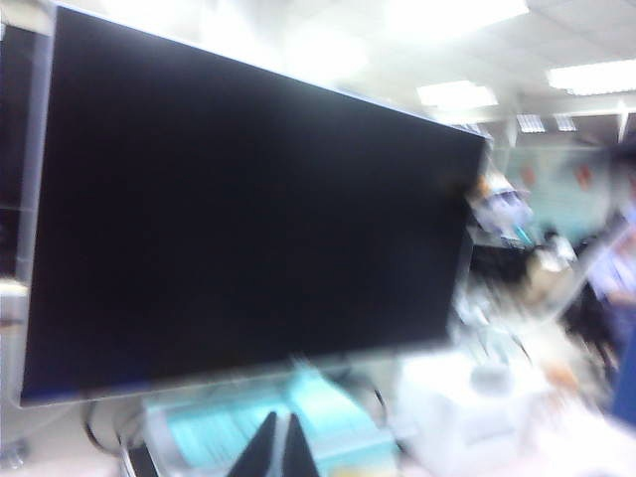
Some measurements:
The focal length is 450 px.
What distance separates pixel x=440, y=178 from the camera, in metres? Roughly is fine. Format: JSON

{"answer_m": 0.59}

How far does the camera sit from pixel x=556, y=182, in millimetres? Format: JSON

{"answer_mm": 3680}

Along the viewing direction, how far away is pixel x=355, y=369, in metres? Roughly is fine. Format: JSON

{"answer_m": 0.78}

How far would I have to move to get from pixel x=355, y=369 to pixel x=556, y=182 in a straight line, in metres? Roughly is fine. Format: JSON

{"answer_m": 3.49}

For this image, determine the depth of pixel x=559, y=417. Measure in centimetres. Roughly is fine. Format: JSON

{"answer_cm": 88}

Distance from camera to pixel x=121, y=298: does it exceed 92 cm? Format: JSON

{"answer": false}

